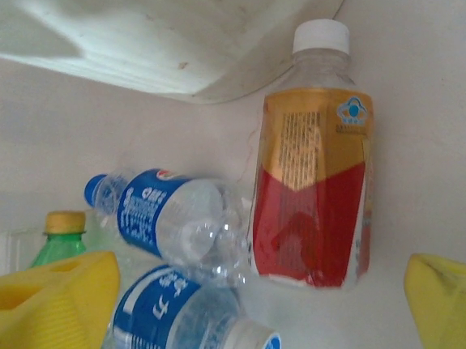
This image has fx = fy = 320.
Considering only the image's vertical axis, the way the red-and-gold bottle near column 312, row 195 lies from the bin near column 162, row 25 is down.
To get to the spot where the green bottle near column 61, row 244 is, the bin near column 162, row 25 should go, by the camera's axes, 12.3 centimeters left, 12.6 centimeters down and 13.1 centimeters forward.
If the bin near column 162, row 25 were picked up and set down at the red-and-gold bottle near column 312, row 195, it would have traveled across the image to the right.
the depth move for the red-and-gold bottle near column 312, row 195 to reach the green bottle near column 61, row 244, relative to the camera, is farther
